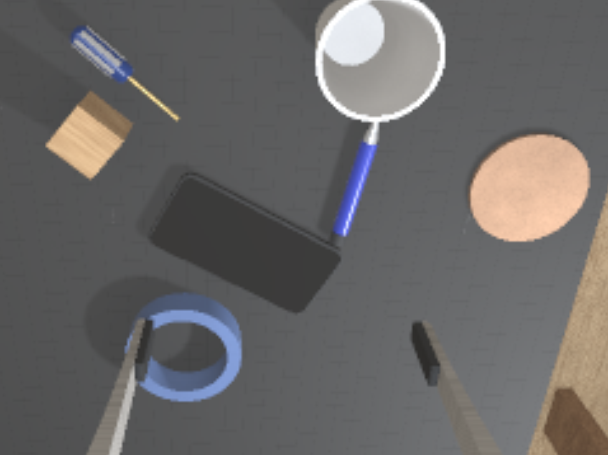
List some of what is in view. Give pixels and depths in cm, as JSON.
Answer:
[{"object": "phone", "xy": [242, 245], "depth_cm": 47.1}, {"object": "marker", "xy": [354, 186], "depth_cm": 45.2}, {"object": "cube", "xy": [90, 135], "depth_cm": 38.2}, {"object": "screwdriver", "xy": [108, 59], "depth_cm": 38.0}, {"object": "cup", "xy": [377, 54], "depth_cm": 40.9}]

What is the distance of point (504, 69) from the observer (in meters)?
0.433

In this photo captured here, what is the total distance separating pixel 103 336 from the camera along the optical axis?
51.0 centimetres

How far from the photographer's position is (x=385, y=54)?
39.9 cm

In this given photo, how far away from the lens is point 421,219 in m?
0.486

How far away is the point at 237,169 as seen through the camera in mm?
447

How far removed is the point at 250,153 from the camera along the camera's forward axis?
0.442 m

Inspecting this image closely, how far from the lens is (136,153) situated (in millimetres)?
432

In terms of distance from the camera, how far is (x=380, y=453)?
610mm
